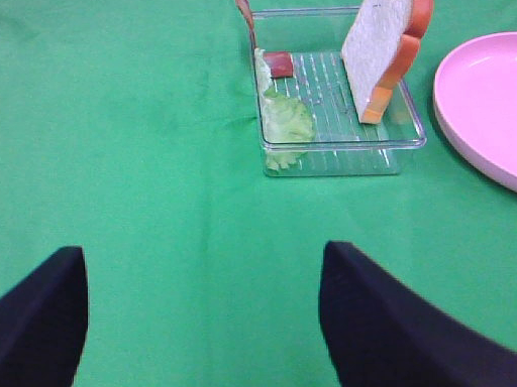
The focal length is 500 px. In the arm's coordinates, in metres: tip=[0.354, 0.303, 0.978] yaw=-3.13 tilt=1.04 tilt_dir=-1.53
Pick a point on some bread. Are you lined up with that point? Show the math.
Bread: pixel (381, 44)
Where the gripper would land if lowered straight down: below the picture
Error right in the picture ≈ 0.156 m
Error up in the picture ≈ 0.298 m
Picture right, in the arm's axes = (cos(yaw), sin(yaw)) = (cos(-3.13), sin(-3.13)) = (-1.000, -0.012)
Picture up, in the arm's axes = (-sin(yaw), cos(yaw)) = (0.012, -1.000)
Move = error right × picture right + error up × picture up = 0.156 × (-1.000, -0.012) + 0.298 × (0.012, -1.000) = (-0.152, -0.300) m
Target = tip + move = (0.354, 0.303) + (-0.152, -0.300) = (0.202, 0.003) m
Distance to move = √((-0.152)² + (-0.300)²) = 0.336 m
Lined up (within 0.02 m)? 0.336 ≥ 0.02, so no
